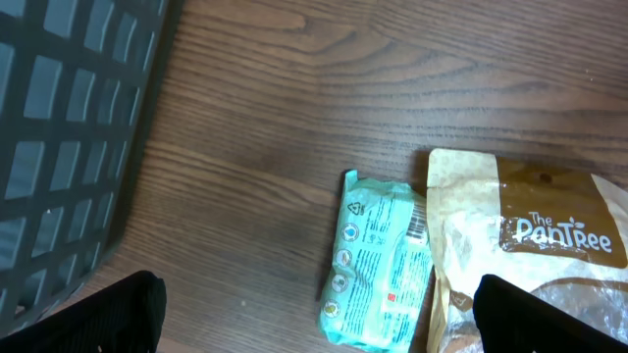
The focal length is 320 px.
Prompt: Judging by the photo, are the gripper fingertips left of the beige bag near 528,220 or right of it?
A) left B) right
Response: A)

Prompt: Does a 0.18 m forward stroke of the gripper leave the fingertips short of the teal packet?
A) No B) Yes
Response: A)

Prompt: The teal packet stays still: does the gripper need to go right to line up with it?
A) Yes B) No
Response: A)

